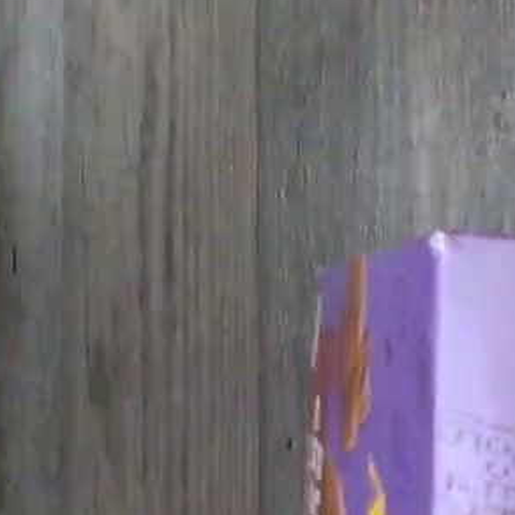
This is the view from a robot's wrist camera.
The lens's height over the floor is fifty-six centimetres.
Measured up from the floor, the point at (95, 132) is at zero centimetres.
